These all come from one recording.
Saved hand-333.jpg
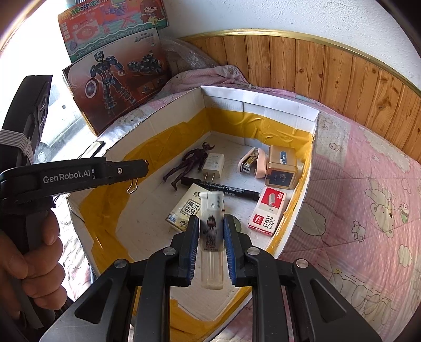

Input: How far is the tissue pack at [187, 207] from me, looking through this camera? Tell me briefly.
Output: About 23 cm from the camera.
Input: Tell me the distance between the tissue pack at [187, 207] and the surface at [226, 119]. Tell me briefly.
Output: It's about 19 cm.
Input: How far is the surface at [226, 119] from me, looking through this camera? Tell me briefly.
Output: Approximately 30 cm.
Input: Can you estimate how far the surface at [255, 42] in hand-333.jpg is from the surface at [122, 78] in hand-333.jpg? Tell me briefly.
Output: Just about 52 cm.
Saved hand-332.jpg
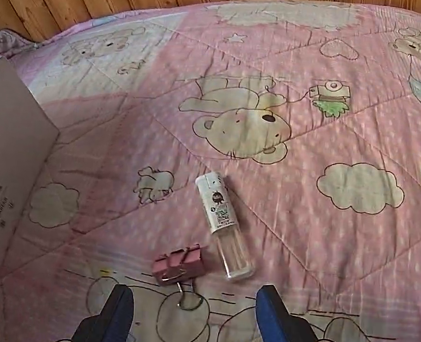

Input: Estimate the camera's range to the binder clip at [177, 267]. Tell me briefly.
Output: Roughly 17 cm from the viewpoint.
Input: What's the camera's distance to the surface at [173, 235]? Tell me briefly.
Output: Roughly 20 cm from the viewpoint.
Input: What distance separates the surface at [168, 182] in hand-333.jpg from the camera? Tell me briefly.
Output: Roughly 30 cm from the viewpoint.
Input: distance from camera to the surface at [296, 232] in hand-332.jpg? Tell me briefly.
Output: The camera is 18 cm from the surface at [296, 232] in hand-332.jpg.
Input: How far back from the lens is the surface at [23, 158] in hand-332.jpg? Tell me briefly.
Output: The depth is 25 cm.
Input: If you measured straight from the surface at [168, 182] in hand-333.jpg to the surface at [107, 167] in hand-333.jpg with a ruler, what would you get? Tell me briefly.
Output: Estimated: 20 cm.
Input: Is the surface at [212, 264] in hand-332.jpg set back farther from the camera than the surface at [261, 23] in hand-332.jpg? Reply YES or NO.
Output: NO
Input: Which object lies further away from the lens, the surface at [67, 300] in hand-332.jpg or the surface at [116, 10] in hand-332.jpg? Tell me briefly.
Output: Farther: the surface at [116, 10] in hand-332.jpg
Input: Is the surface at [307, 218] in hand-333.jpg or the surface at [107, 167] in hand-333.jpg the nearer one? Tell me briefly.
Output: I'd say the surface at [107, 167] in hand-333.jpg.
